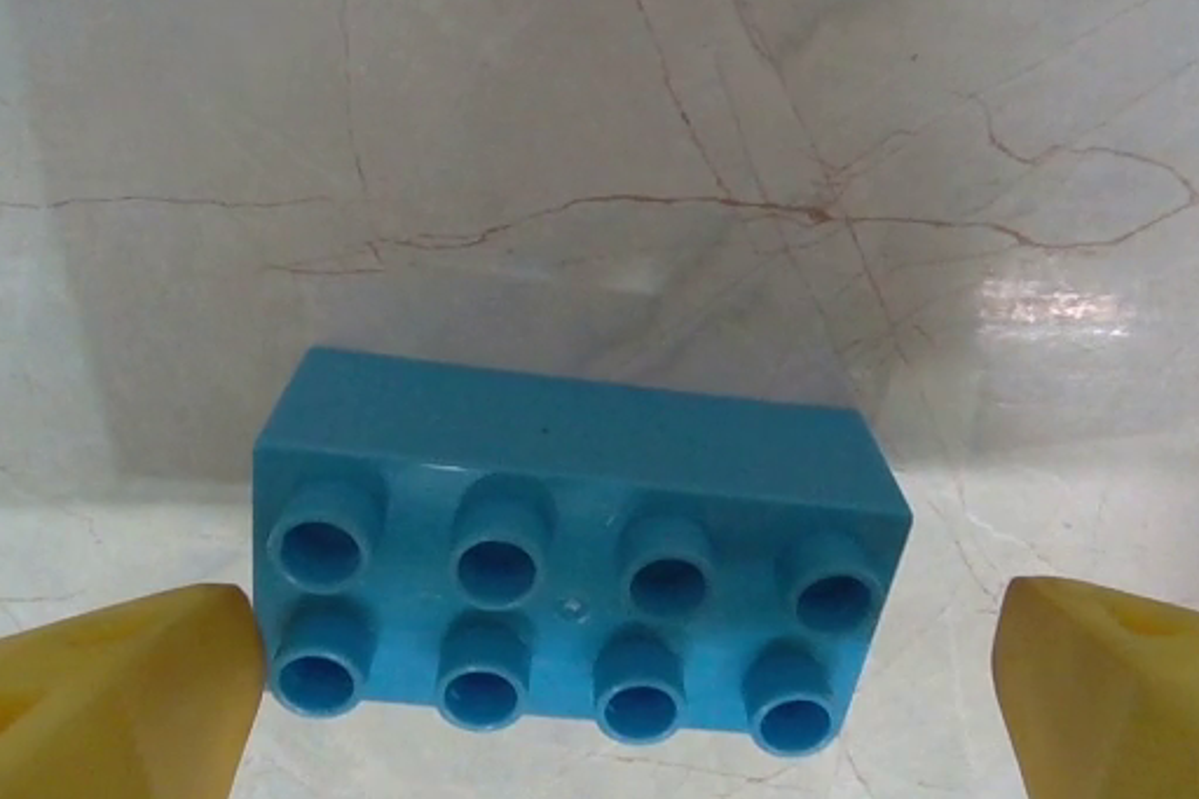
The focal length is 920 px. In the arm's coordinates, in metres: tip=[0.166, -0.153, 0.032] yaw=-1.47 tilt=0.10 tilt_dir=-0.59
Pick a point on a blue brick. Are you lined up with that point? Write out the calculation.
Blue brick: at (581, 572)
Where the gripper would land: (621, 630)
Offset right in the picture ≈ -0.004 m
Offset up in the picture ≈ 0.007 m
Picture right, in the arm's axes = (cos(yaw), sin(yaw)) = (cos(-1.47), sin(-1.47)) = (0.101, -0.995)
Picture up, in the arm's axes = (-sin(yaw), cos(yaw)) = (0.995, 0.101)
Move = offset right · picture right + offset up · picture up = -0.004 · (0.101, -0.995) + 0.007 · (0.995, 0.101) = (0.007, 0.005) m
Goal = tip + move = (0.166, -0.153) + (0.007, 0.005) = (0.173, -0.148) m
Distance to move = √(0.007² + 0.005²) = 0.009 m
Lined up (within 0.02 m)? 0.009 < 0.02, so yes
